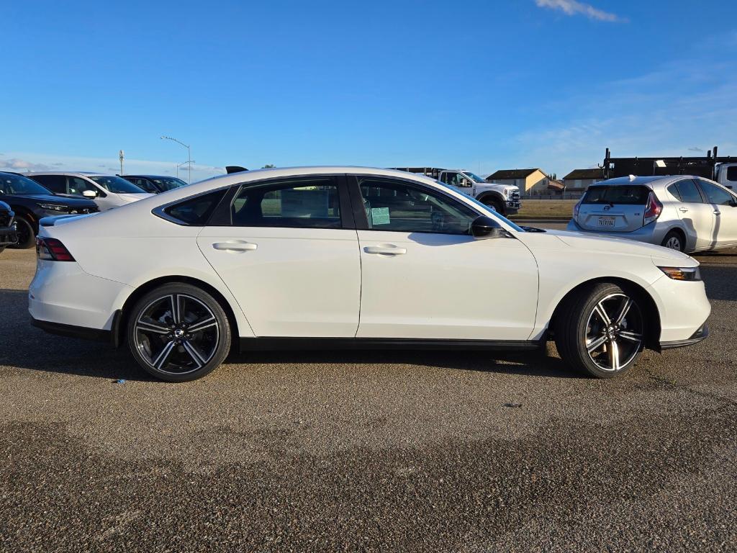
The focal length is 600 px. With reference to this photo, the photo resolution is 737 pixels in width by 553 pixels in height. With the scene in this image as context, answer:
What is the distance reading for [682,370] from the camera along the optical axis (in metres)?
4.71

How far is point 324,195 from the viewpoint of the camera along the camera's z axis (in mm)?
4461

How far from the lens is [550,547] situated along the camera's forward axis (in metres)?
2.40

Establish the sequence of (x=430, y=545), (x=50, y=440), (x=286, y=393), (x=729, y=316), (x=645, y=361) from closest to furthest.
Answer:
(x=430, y=545)
(x=50, y=440)
(x=286, y=393)
(x=645, y=361)
(x=729, y=316)

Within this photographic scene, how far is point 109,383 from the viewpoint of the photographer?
432 cm

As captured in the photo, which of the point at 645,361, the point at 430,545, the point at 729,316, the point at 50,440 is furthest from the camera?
the point at 729,316

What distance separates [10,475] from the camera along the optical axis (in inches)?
116

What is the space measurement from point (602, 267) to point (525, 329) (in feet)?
2.35

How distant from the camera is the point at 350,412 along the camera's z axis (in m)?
3.81

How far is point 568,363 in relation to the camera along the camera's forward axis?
4.43 metres

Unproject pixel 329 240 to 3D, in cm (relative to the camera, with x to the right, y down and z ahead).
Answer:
(-28, -26, 432)

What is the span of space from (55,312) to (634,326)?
168 inches

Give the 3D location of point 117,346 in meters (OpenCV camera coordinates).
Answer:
(-1.82, 0.51, 4.34)

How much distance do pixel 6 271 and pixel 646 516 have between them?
385 inches

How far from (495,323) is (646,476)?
1611 millimetres

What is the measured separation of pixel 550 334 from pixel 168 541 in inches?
121

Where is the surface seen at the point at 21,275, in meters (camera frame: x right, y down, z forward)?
(-5.22, -0.02, 9.03)

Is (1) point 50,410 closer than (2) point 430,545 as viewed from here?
No

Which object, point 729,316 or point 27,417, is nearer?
point 27,417

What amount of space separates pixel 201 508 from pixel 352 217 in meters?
2.36

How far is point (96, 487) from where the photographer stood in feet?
9.36

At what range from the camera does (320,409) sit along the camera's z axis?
3869 mm
